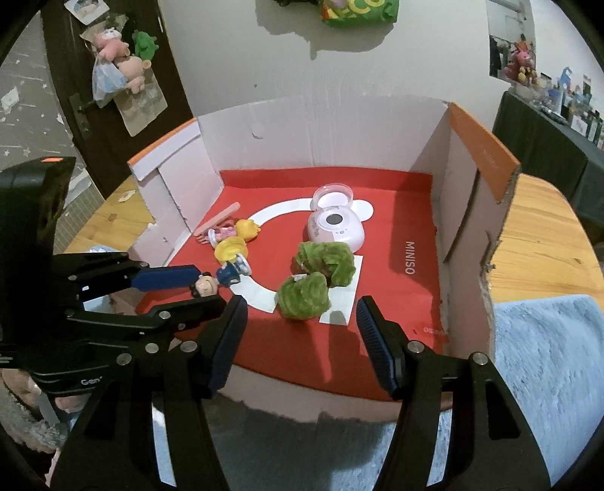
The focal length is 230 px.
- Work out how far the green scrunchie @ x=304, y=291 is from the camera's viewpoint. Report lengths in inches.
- about 6 inches
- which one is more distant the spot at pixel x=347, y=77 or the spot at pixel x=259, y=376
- the spot at pixel x=347, y=77
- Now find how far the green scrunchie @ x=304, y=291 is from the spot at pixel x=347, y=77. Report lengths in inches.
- about 45 inches
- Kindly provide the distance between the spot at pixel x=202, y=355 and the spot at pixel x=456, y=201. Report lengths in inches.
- about 8 inches
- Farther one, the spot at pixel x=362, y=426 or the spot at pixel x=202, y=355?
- the spot at pixel x=362, y=426
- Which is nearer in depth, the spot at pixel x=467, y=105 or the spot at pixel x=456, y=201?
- the spot at pixel x=456, y=201
